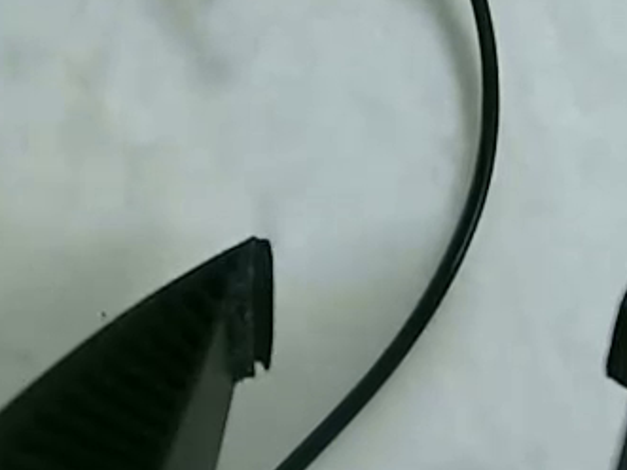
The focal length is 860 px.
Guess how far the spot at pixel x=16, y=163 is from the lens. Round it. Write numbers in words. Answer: seventeen centimetres
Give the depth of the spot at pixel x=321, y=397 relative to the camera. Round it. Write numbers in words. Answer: sixteen centimetres
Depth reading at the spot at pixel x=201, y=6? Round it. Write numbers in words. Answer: eighteen centimetres
